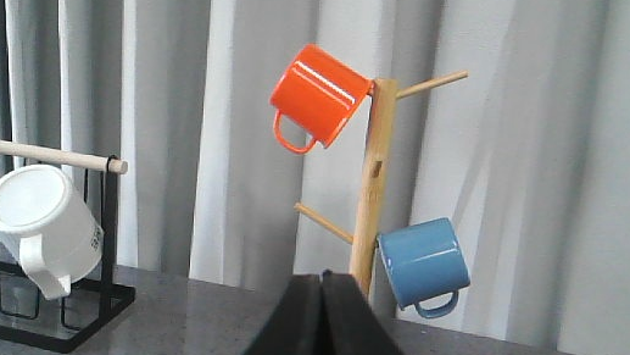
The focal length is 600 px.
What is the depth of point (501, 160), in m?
0.648
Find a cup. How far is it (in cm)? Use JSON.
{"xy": [422, 254], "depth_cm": 53.1}
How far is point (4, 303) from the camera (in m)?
0.644
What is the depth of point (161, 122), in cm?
76.7
